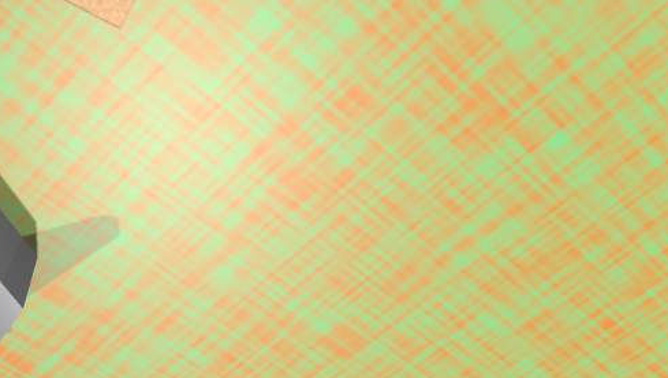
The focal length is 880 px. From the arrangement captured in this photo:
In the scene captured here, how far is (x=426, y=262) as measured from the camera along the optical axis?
0.770 ft

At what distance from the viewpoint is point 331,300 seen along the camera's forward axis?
239mm

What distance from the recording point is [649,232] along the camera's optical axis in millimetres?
237

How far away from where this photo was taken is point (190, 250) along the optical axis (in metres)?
0.225

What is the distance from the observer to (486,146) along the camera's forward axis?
8.51 inches

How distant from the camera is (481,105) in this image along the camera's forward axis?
21.0 centimetres

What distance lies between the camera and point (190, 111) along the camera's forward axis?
202mm

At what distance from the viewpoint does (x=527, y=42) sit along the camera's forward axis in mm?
202

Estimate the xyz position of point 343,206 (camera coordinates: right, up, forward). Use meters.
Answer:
(0.002, -0.004, 0.222)

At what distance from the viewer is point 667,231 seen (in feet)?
0.777

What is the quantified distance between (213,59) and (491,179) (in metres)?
0.075

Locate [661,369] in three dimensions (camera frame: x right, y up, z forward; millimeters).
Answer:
(96, -53, 266)

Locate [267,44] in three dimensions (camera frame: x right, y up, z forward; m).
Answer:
(-0.015, 0.032, 0.195)
